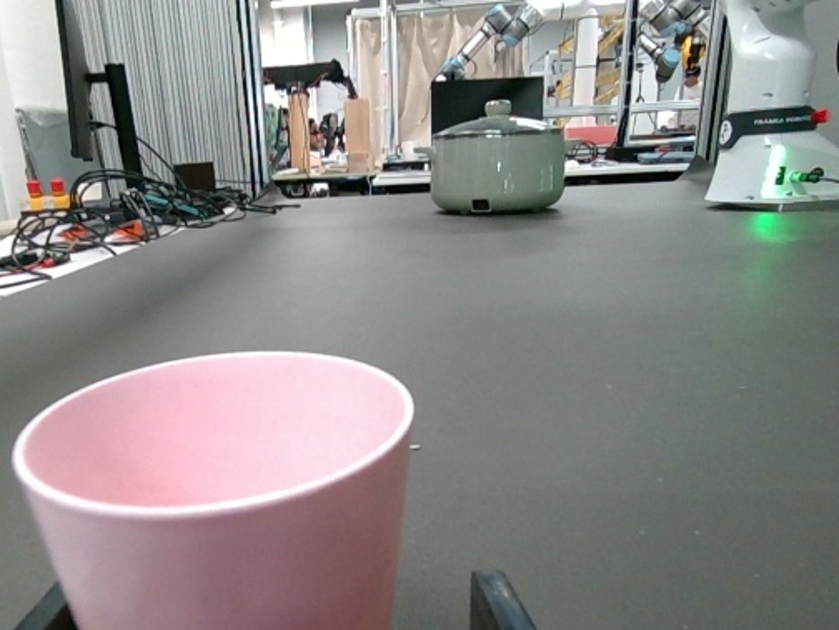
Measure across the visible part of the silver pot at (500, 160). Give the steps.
True size ~ 23.4 cm
Edge pixels: (431, 157), (563, 157)
Size in pixels = 563 - 431 = 132 px
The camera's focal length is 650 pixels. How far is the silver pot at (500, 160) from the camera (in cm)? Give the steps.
Depth = focal length * true size / size in pixels = 650 * 23.4 / 132 = 115.2 cm
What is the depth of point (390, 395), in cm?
13.0
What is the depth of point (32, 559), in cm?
22.7
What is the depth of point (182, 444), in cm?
15.4
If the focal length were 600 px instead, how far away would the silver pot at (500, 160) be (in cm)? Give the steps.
Depth = focal length * true size / size in pixels = 600 * 23.4 / 132 = 106.4 cm
